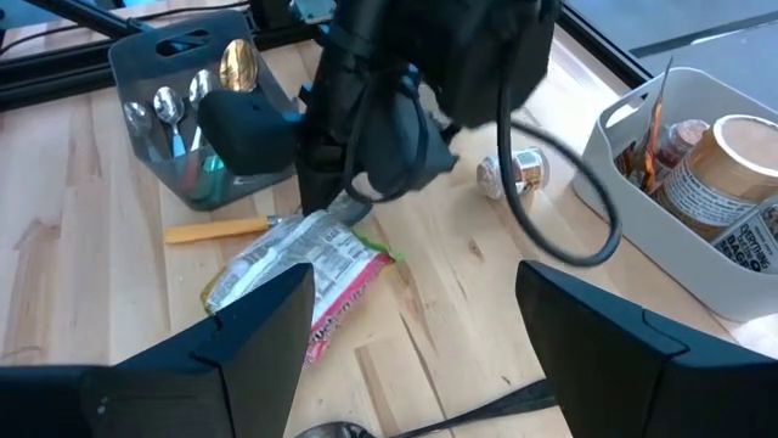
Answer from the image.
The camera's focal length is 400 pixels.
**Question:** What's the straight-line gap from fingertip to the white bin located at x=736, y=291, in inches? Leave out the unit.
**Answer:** 12

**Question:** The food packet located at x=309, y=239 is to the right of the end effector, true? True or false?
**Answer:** false

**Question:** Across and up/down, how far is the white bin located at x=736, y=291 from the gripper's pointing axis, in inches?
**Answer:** 10 to the right, 4 down

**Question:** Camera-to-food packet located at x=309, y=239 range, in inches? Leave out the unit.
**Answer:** 12

